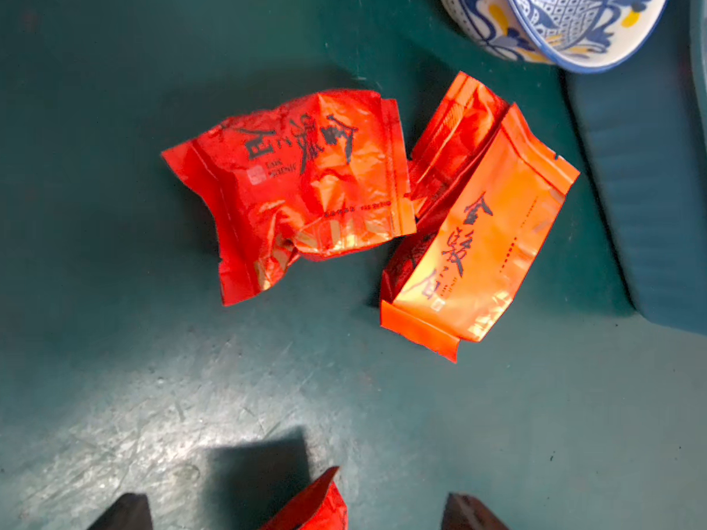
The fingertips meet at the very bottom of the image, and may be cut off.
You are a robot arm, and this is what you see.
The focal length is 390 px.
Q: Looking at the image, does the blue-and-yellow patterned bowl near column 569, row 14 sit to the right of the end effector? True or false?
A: True.
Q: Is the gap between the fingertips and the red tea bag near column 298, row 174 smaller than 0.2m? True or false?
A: True.
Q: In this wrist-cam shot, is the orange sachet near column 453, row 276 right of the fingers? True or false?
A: True.
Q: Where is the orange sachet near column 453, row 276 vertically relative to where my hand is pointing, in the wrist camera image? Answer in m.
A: Up 0.020m.
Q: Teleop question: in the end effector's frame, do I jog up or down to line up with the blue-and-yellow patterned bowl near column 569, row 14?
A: Up.
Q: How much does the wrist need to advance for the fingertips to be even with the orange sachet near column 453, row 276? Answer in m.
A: Roughly 0.094m.
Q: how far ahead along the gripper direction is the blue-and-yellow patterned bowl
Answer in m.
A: Roughly 0.155m.
